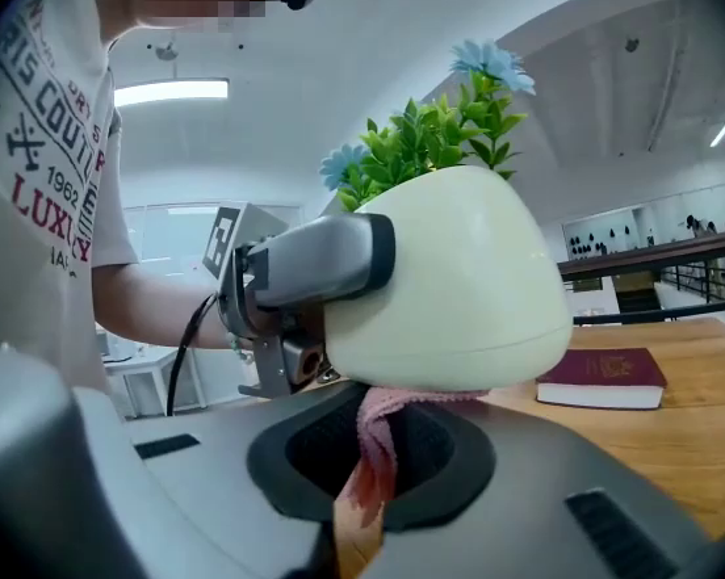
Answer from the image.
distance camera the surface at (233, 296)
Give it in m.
0.131 m

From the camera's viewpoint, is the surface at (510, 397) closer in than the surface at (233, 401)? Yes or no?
yes

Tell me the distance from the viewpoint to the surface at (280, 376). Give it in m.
0.143 m

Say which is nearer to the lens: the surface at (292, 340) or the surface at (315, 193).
the surface at (292, 340)

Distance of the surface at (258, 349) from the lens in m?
0.149 m

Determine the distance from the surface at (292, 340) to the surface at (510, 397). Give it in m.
0.391 m

